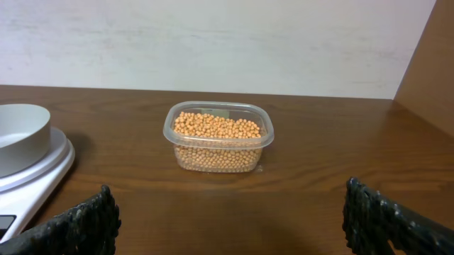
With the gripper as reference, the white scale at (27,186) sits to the left.
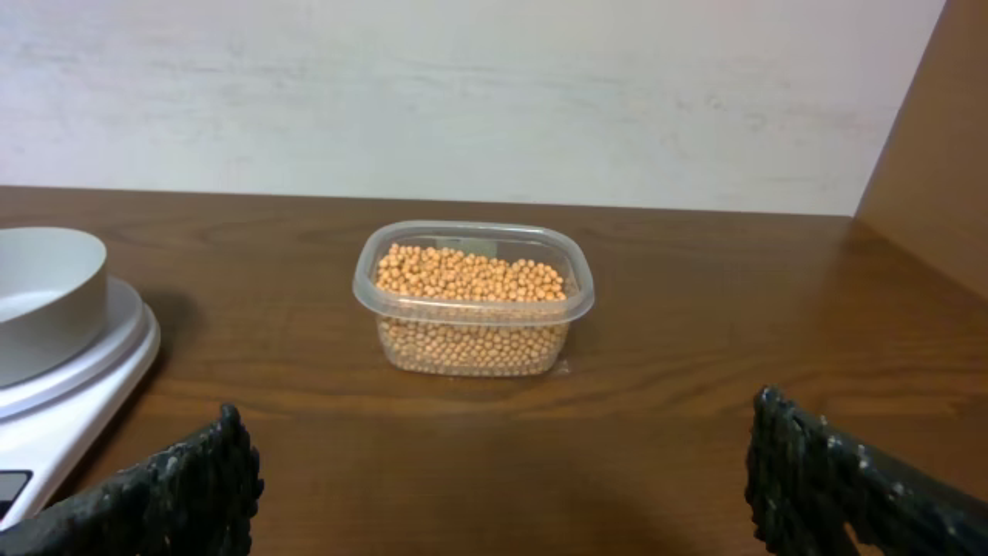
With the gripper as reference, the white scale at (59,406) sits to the left.
